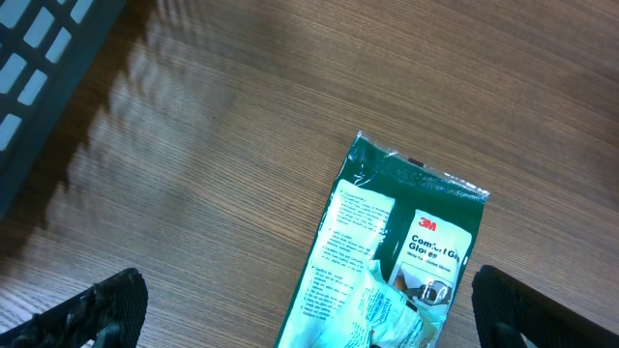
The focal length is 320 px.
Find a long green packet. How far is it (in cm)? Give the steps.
Position in the image: (402, 213)
Edge pixels: (314, 238), (456, 289)
Apparent size = √((456 − 314)² + (289 − 238)²) = 151 px
Actual size ≈ 12.9 cm
Depth = focal length × actual size ÷ apparent size = 320 × 12.9 ÷ 151 = 27.3 cm
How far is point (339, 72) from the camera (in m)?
0.303
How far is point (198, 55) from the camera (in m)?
0.293
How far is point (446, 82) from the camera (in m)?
0.312
